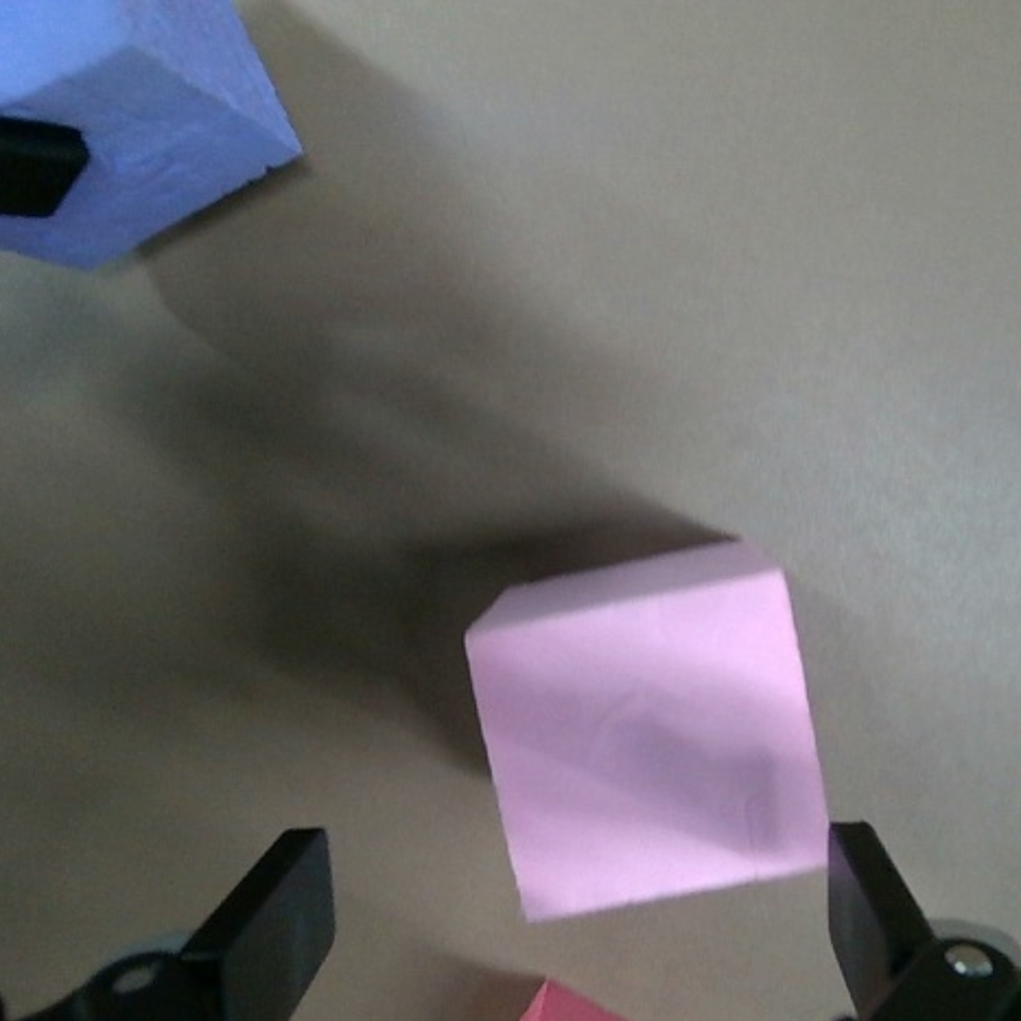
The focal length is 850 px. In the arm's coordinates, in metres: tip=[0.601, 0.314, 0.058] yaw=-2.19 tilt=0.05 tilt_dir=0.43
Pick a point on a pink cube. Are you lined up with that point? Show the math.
Pink cube: at (643, 722)
Spot straight below the gripper: (582, 828)
Error right in the image ≈ 0.012 m
Error up in the image ≈ 0.021 m
Image right, in the arm's axes = (cos(yaw), sin(yaw)) = (cos(-2.19), sin(-2.19)) = (-0.580, -0.814)
Image up, in the arm's axes = (-sin(yaw), cos(yaw)) = (0.814, -0.580)
Move = error right × image right + error up × image up = 0.012 × (-0.580, -0.814) + 0.021 × (0.814, -0.580) = (0.010, -0.022) m
New position = tip + move = (0.601, 0.314) + (0.010, -0.022) = (0.611, 0.292) m
Distance to move = √(0.010² + (-0.022)²) = 0.024 m
Lined up (within 0.02 m)? 0.024 ≥ 0.02, so no
